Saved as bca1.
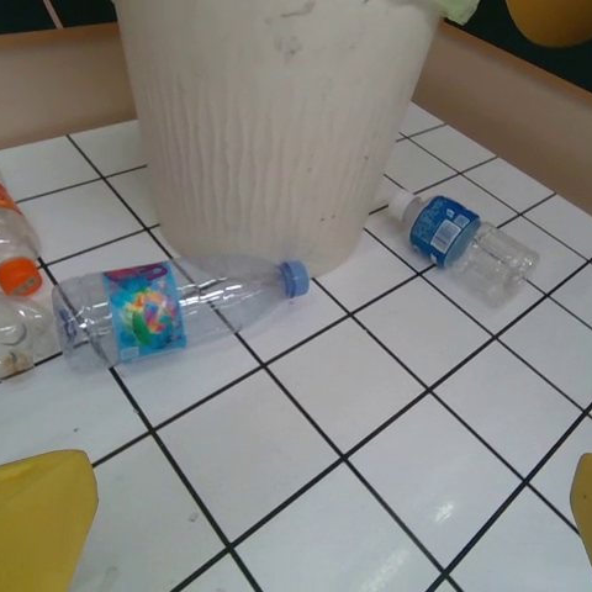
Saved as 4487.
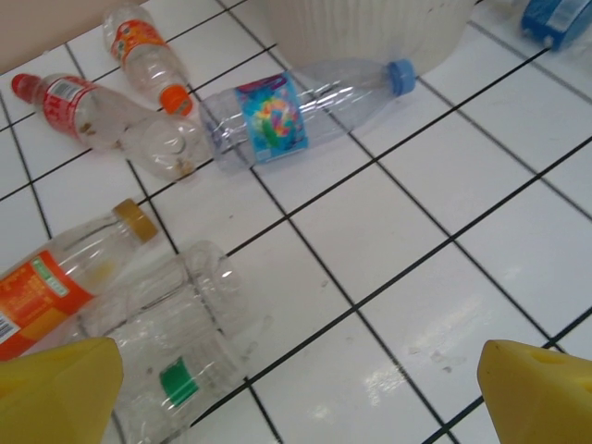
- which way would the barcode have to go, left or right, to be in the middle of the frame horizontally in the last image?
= left
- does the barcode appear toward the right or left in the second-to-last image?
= right
